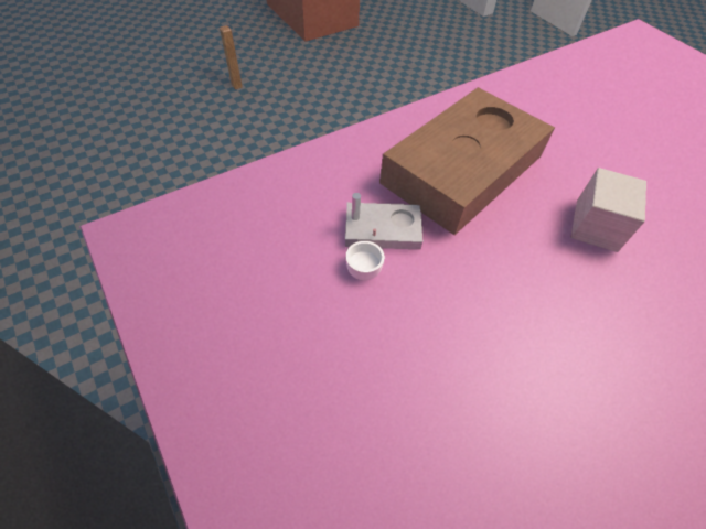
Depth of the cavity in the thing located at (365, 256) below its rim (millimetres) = 16
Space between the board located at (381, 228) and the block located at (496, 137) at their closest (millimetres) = 4
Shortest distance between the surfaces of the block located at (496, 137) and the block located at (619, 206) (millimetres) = 82
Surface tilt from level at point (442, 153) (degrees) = 0
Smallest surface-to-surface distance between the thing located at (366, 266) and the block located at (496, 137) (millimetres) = 96
